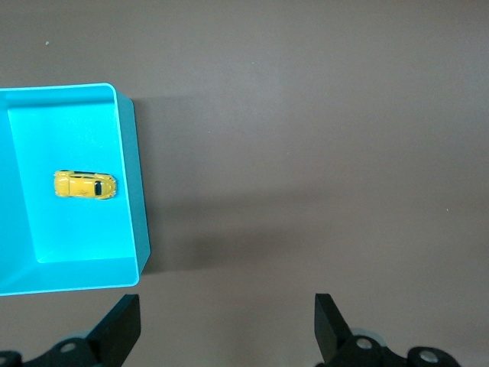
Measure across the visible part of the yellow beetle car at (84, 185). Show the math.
Actual span ≈ 4.4 cm
Edge pixels: (84, 196), (85, 172)
Span in pixels = √((85 − 84)² + (196 − 172)²) = 24 px
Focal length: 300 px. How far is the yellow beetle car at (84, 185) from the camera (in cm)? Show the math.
Distance from the camera = focal length × actual span ÷ span in pixels = 300 × 4.4 ÷ 24 = 55.0 cm
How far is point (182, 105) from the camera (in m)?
0.53
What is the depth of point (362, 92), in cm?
53.3
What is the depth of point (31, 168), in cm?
53.0
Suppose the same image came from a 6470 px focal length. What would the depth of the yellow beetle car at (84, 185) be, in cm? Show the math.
Distance from the camera = focal length × actual span ÷ span in pixels = 6470 × 4.4 ÷ 24 = 1186.2 cm
